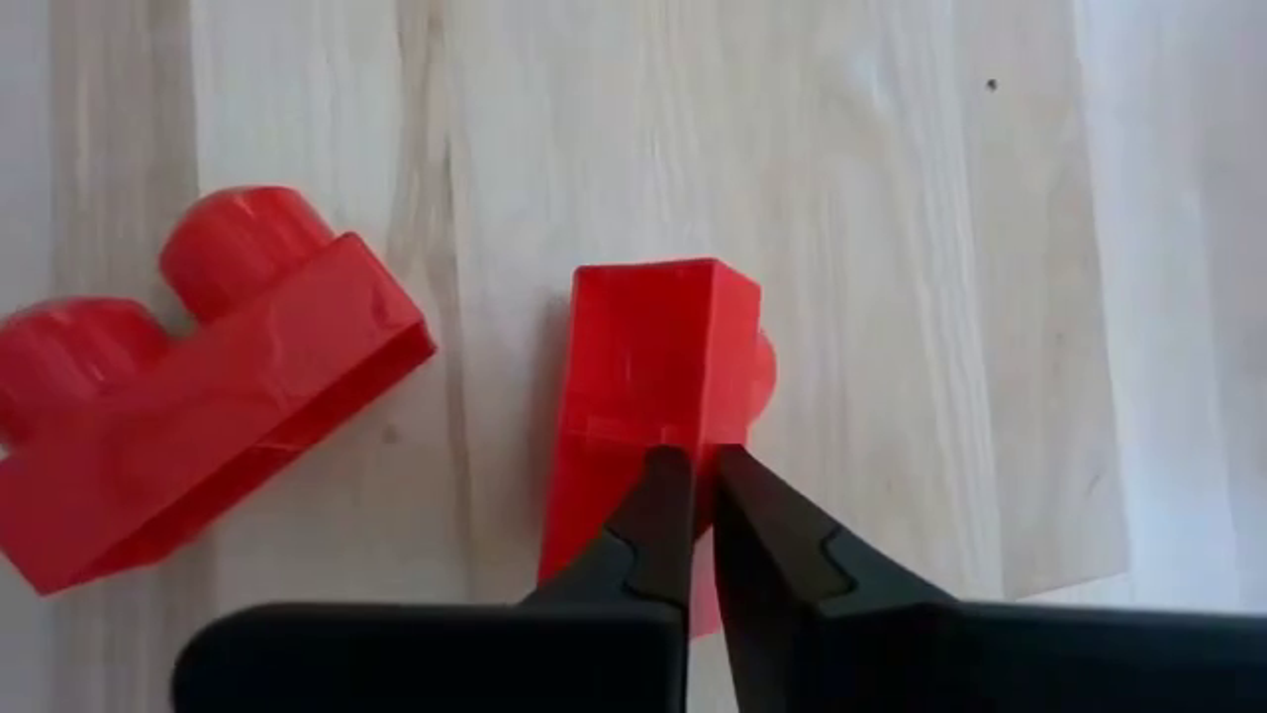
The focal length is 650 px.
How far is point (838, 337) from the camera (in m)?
0.160
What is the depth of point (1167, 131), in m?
0.198
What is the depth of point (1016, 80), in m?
0.181
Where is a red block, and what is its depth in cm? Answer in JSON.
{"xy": [670, 355], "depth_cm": 11.1}
